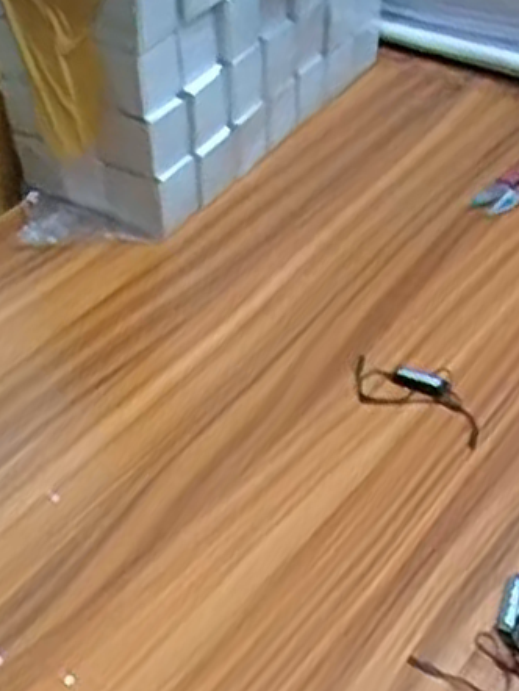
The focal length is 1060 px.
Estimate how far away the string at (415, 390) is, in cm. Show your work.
Edge pixels: (352, 371), (480, 427)
Actual span ≈ 7.1 cm
Span in the image = sqrt((480 - 352)^2 + (427 - 371)^2) = 140 px
Distance from the camera = focal length * actual span / span in the image = 1060 * 7.1 / 140 = 53.8 cm
